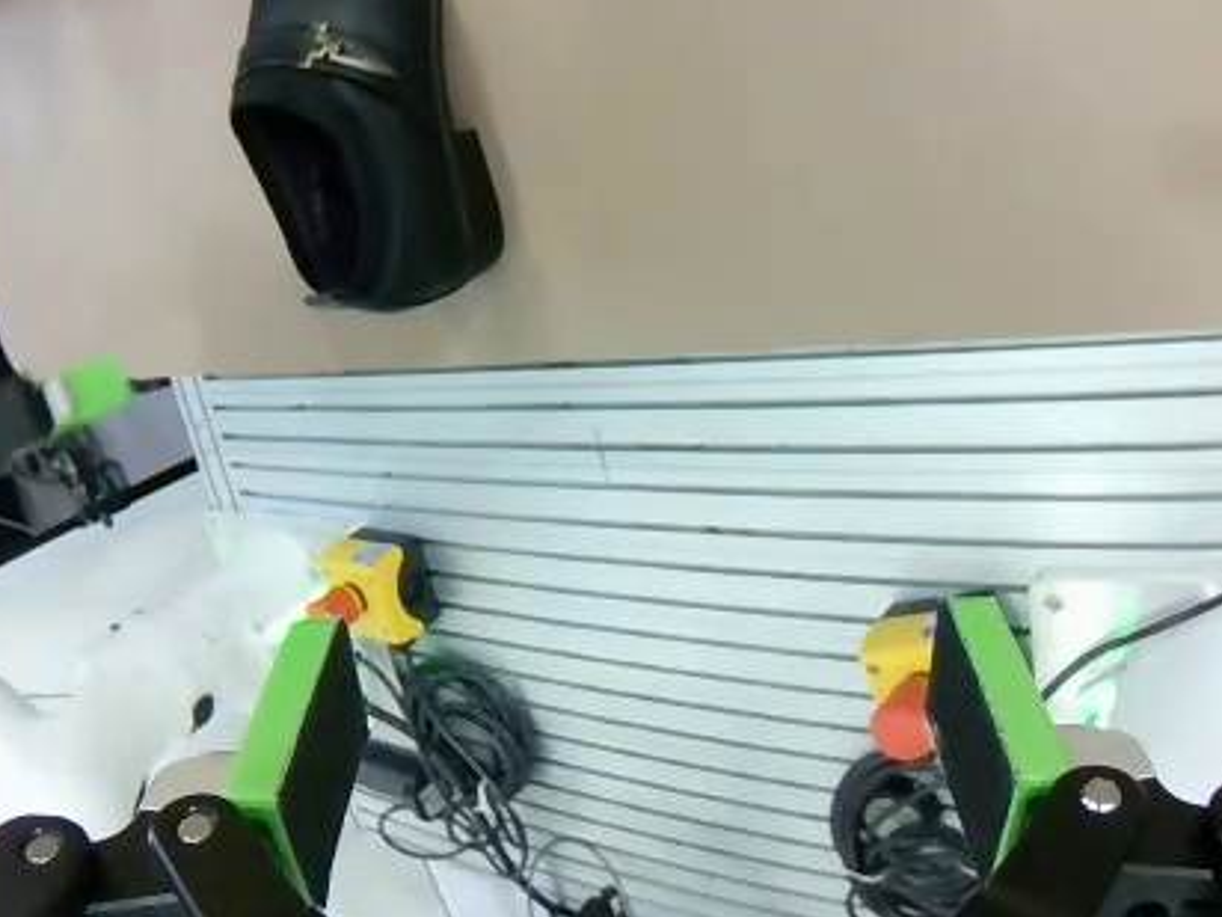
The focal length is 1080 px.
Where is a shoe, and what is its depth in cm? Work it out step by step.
Location: (381, 194)
Edge pixels: (236, 81), (441, 30)
Size in the image = √((441 − 236)² + (81 − 30)²) = 211 px
True size ≈ 10.1 cm
Depth = focal length × true size ÷ size in the image = 1080 × 10.1 ÷ 211 = 51.7 cm
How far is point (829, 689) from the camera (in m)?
0.702
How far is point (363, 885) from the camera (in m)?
1.081
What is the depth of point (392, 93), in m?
0.475
